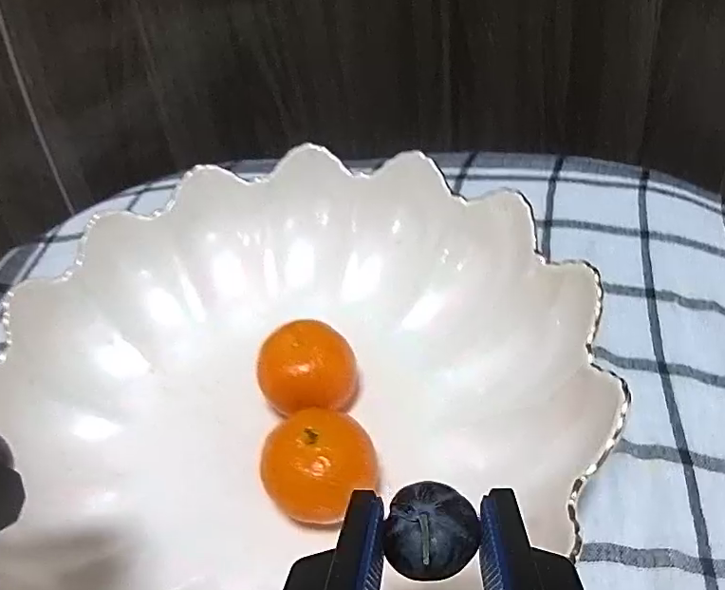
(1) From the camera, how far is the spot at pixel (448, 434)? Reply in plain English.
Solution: The spot at pixel (448, 434) sits about 24.9 centimetres away.
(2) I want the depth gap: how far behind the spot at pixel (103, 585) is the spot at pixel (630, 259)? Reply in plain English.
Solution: The spot at pixel (630, 259) is farther by 12.1 centimetres.
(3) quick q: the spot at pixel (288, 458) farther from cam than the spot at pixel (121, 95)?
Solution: no
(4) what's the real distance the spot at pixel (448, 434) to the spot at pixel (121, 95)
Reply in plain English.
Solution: Best guess: 41.2 centimetres.
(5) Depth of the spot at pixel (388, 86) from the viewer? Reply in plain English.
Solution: The camera is 62.6 centimetres from the spot at pixel (388, 86).
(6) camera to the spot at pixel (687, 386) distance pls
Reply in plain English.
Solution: The depth is 25.0 centimetres.
